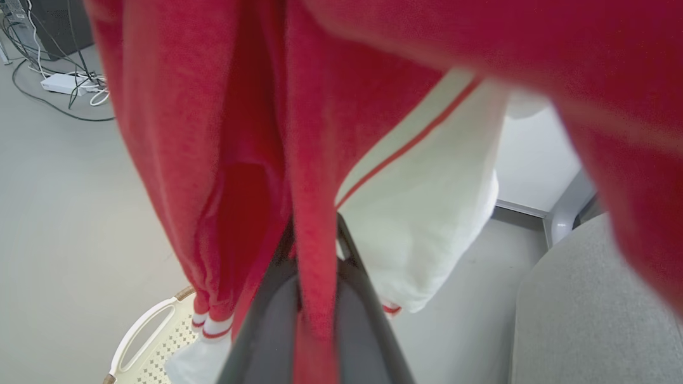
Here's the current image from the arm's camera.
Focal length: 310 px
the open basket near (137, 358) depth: 0.36 m
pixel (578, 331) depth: 0.31 m
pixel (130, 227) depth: 0.68 m
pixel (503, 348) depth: 0.55 m
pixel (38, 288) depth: 0.56 m
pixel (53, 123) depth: 0.97 m
